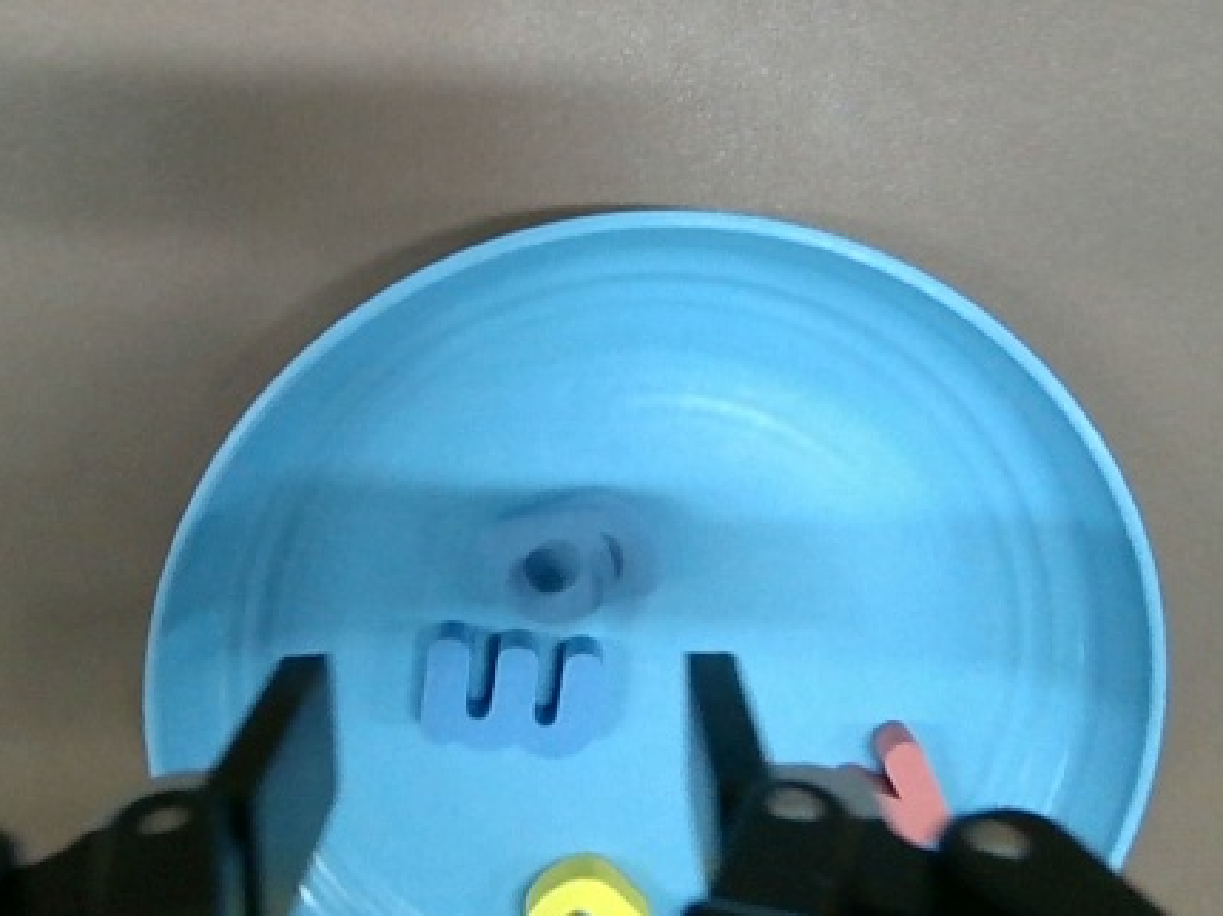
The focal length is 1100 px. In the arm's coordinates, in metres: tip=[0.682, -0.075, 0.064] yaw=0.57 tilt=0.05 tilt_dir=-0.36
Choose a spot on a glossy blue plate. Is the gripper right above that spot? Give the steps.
Glossy blue plate: pixel (641, 439)
Where the gripper would land: (516, 542)
Error right in the picture ~ 0.025 m
Error up in the picture ~ 0.021 m
Picture right, in the arm's axes = (cos(yaw), sin(yaw)) = (cos(0.57), sin(0.57)) = (0.842, 0.540)
Picture up, in the arm's axes = (-sin(yaw), cos(yaw)) = (-0.540, 0.842)
Move = error right * picture right + error up * picture up = 0.025 * (0.842, 0.540) + 0.021 * (-0.540, 0.842) = (0.010, 0.031) m
New position = tip + move = (0.682, -0.075) + (0.010, 0.031) = (0.692, -0.044) m
Length of the move = sqrt(0.010**2 + 0.031**2) = 0.033 m
Lined up (within 0.02 m)? 0.033 >= 0.02, so no
